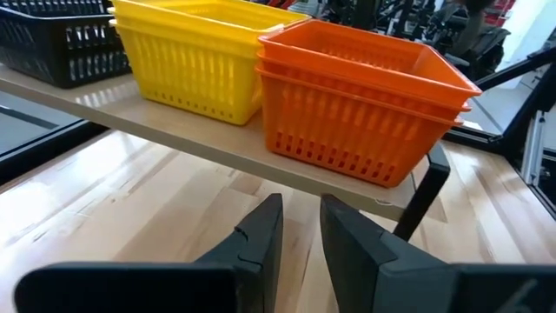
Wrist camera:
I wonder which is closer to the gripper fingertips, the black basket at pixel (61,43) or the yellow basket at pixel (192,46).
Options: the black basket | the yellow basket
the yellow basket
